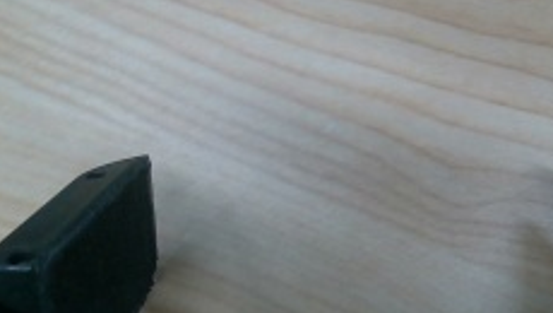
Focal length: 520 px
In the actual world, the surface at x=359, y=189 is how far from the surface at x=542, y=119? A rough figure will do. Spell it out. Forty-five millimetres.
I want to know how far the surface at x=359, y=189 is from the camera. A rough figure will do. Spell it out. One hundred nine millimetres.
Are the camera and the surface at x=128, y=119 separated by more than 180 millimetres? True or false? False.
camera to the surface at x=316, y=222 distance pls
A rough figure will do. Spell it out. One hundred seven millimetres.
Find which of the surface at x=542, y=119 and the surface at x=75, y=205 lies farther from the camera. The surface at x=542, y=119.
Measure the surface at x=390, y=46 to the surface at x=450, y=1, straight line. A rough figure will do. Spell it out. Twenty-two millimetres.
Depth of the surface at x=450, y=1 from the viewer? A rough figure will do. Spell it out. One hundred thirty-two millimetres.
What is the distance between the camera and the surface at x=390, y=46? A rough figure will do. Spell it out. One hundred twenty-six millimetres.
